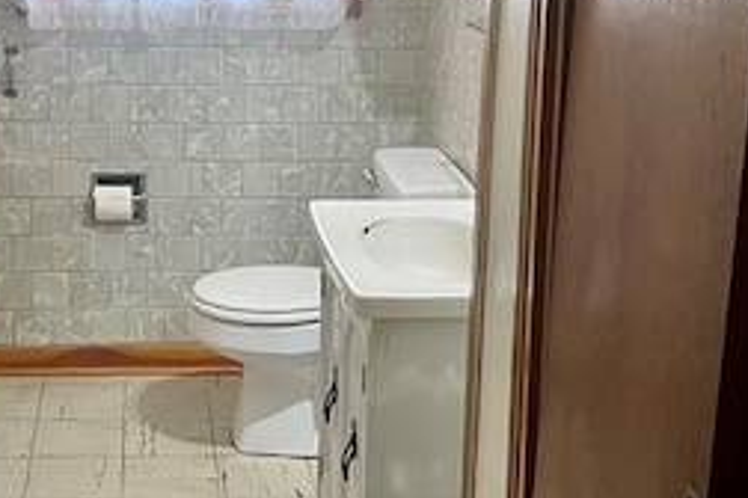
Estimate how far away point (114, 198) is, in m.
3.934
